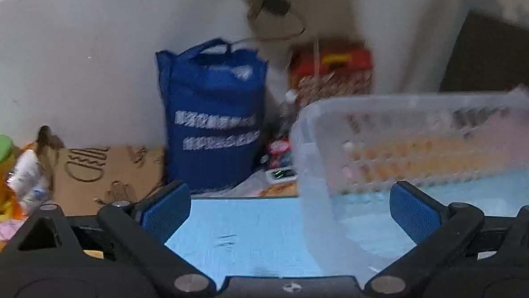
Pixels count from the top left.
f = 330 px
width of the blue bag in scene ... 24.6 centimeters
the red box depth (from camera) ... 95.2 centimeters
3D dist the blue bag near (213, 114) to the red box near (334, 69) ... 39.2 centimeters
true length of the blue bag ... 37.4 centimeters
